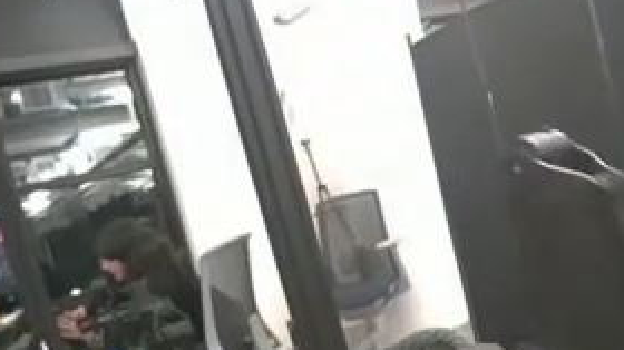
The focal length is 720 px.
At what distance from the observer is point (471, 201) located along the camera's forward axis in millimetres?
2919

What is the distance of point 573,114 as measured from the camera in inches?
93.05

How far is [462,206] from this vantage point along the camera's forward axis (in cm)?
299.0

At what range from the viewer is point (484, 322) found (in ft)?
9.89

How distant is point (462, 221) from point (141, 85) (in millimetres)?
2337

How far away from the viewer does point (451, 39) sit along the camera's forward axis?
2841 mm

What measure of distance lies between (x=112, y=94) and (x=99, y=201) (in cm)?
63.8

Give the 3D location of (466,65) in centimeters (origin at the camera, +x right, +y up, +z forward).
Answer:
(60.2, 41.8, 278.9)

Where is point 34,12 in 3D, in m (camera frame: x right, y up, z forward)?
(-1.548, 0.904, 4.425)

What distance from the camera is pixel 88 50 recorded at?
4474 mm

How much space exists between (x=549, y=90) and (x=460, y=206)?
737mm

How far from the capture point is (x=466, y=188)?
2.93m

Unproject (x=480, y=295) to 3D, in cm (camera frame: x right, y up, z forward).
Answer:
(72.2, -51.4, 300.2)

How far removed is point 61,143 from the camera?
4.32 metres

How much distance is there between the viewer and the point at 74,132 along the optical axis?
4.35m
